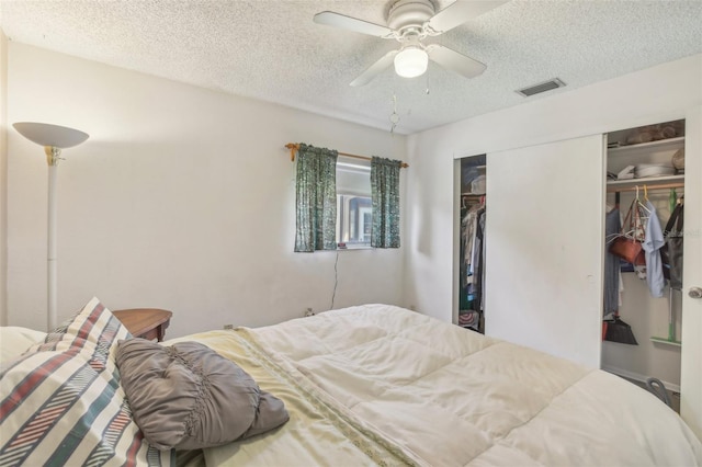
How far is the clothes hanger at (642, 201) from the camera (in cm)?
247.9
